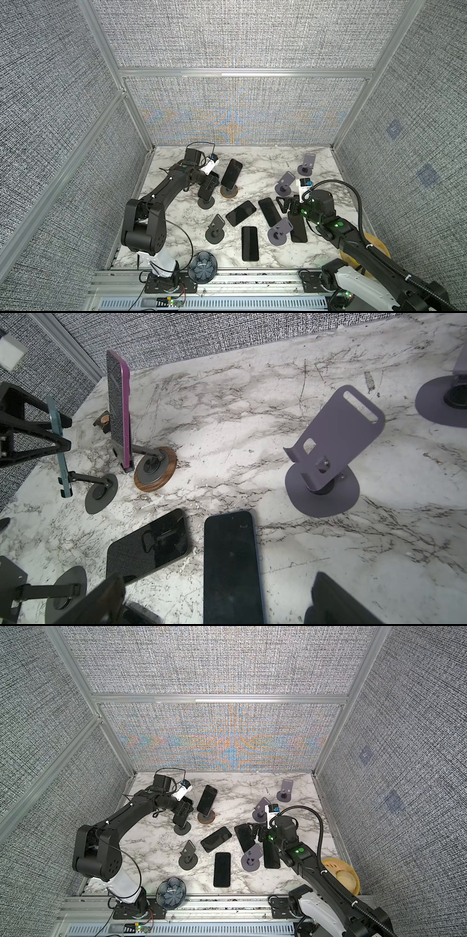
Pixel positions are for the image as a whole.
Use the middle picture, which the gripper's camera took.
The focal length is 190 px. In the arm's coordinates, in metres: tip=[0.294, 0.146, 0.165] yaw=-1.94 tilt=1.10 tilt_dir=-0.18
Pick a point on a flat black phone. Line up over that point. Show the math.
Flat black phone: at (231, 577)
Going straight down, the gripper lands at: (269, 603)
Offset right in the image ~ -0.042 m
Offset up in the image ~ 0.026 m
Image right, in the arm's axes = (cos(yaw), sin(yaw)) = (cos(-1.94), sin(-1.94)) = (-0.361, -0.933)
Image up, in the arm's axes = (-sin(yaw), cos(yaw)) = (0.933, -0.361)
Move = offset right * image right + offset up * image up = -0.042 * (-0.361, -0.933) + 0.026 * (0.933, -0.361) = (0.039, 0.030) m
Goal = tip + move = (0.294, 0.146) + (0.039, 0.030) = (0.333, 0.176) m
Length of the move = sqrt(0.039**2 + 0.030**2) = 0.049 m
Already lined up (within 0.02 m)? 0.049 >= 0.02, so no
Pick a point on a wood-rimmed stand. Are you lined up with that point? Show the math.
Wood-rimmed stand: at (155, 471)
Going straight down, the gripper lands at: (269, 603)
Offset right in the image ~ -0.190 m
Offset up in the image ~ 0.204 m
Image right, in the arm's axes = (cos(yaw), sin(yaw)) = (cos(-1.94), sin(-1.94)) = (-0.361, -0.933)
Image up, in the arm's axes = (-sin(yaw), cos(yaw)) = (0.933, -0.361)
Move = offset right * image right + offset up * image up = -0.190 * (-0.361, -0.933) + 0.204 * (0.933, -0.361) = (0.259, 0.104) m
Goal = tip + move = (0.294, 0.146) + (0.259, 0.104) = (0.553, 0.250) m
Length of the move = sqrt(0.259**2 + 0.104**2) = 0.279 m
Lined up (within 0.02 m)? 0.279 >= 0.02, so no
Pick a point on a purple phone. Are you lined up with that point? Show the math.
Purple phone: at (119, 407)
Going straight down, the gripper lands at: (269, 603)
Offset right in the image ~ -0.159 m
Offset up in the image ~ 0.214 m
Image right, in the arm's axes = (cos(yaw), sin(yaw)) = (cos(-1.94), sin(-1.94)) = (-0.361, -0.933)
Image up, in the arm's axes = (-sin(yaw), cos(yaw)) = (0.933, -0.361)
Move = offset right * image right + offset up * image up = -0.159 * (-0.361, -0.933) + 0.214 * (0.933, -0.361) = (0.257, 0.071) m
Goal = tip + move = (0.294, 0.146) + (0.257, 0.071) = (0.551, 0.217) m
Length of the move = sqrt(0.257**2 + 0.071**2) = 0.267 m
Lined up (within 0.02 m)? 0.267 >= 0.02, so no
